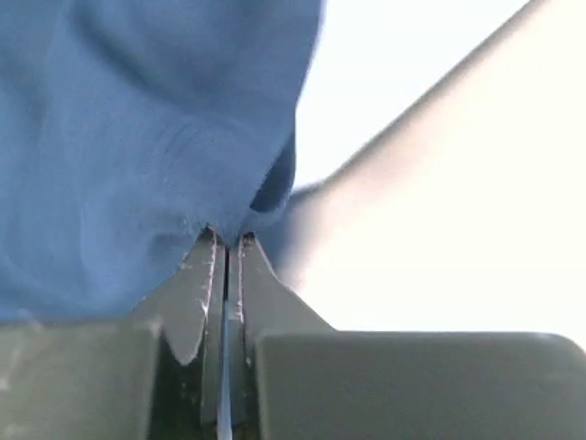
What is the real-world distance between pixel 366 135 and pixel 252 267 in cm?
13.1

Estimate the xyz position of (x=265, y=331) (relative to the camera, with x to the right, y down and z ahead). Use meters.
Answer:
(-0.004, 0.016, 0.083)

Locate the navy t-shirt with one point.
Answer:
(22, 119)

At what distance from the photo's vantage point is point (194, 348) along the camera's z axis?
0.239 ft

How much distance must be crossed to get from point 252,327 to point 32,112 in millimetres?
187

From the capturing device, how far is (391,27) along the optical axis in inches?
8.76

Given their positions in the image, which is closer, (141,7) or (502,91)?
(141,7)

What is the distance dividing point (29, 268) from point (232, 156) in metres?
0.137

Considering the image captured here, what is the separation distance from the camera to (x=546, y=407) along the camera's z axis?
0.035 meters

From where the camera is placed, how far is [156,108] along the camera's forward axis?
0.178m

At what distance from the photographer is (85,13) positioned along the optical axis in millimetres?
195

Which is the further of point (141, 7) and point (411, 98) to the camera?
point (411, 98)

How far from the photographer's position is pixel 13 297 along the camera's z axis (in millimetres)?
251

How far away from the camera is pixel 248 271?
4.41 inches

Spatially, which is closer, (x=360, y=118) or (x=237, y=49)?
(x=237, y=49)

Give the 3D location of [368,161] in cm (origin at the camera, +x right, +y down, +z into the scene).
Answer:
(3.1, -2.4, 23.4)

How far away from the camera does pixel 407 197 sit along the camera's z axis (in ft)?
0.774

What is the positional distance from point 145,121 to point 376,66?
0.100 meters
